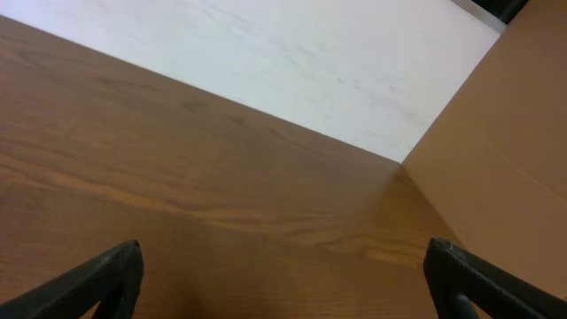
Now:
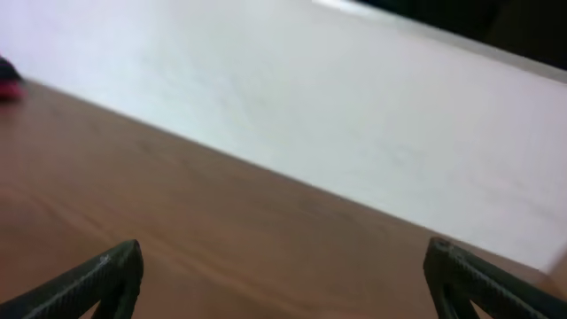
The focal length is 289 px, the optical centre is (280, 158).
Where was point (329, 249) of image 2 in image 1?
[218, 151]
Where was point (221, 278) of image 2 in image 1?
[85, 186]
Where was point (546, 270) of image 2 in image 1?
[401, 161]
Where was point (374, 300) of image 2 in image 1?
[262, 194]
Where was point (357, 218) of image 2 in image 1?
[250, 122]
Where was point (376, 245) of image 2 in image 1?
[268, 146]
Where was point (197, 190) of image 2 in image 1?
[44, 88]
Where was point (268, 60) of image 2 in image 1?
out of view
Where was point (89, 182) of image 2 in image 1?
out of view
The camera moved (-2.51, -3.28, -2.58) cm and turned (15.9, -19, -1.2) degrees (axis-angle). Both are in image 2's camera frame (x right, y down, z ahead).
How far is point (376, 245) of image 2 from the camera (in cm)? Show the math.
Same point in image 1: (268, 146)
Lens distortion: small
Corrected for the turn = (268, 146) rotated by (-15.9, 19, 1.2) degrees = (367, 230)
Parallax in y = 230 - 245 = -15 px
Pixels from centre = 230 - 158 = 72 px
Depth = (focal length × move down - pixels from centre × move ahead) / parallax = (289 × (-3.28) - 72 × (-2.58)) / (-15) = (-947.92 - (-185.76)) / (-15) = -762.16 / (-15) = 50.8 cm
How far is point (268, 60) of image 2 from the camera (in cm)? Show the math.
Same point in image 1: out of view, so can't triangulate
Depth by eye ≈ 57.4 cm
